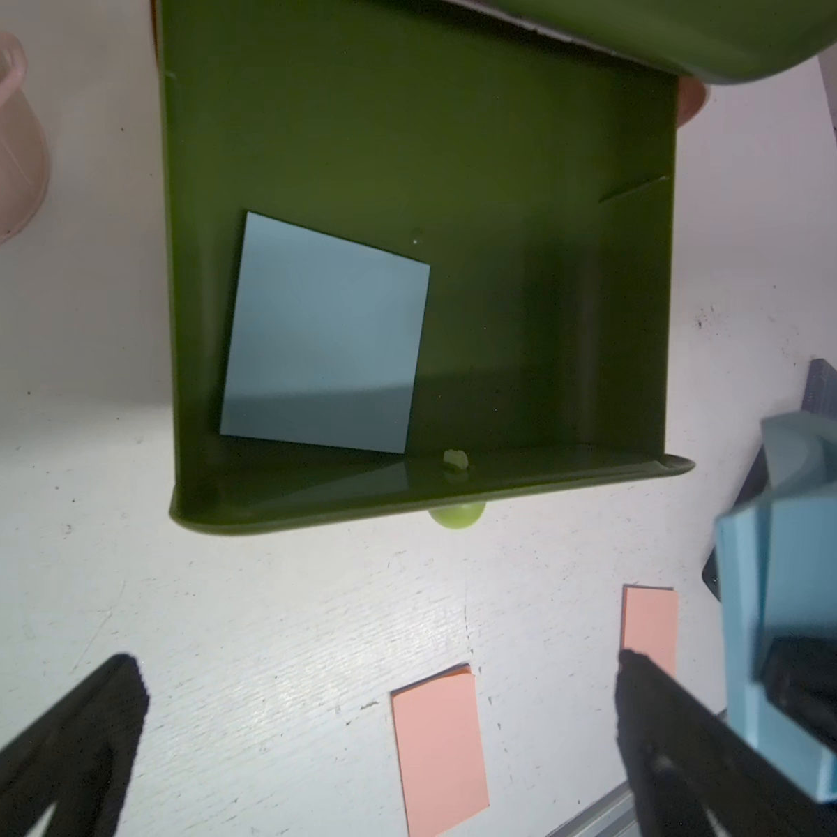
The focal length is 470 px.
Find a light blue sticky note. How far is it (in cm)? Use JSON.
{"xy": [325, 336], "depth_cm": 18.4}
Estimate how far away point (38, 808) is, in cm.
6.1
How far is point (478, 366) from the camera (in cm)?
21.5
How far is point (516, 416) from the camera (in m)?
0.226
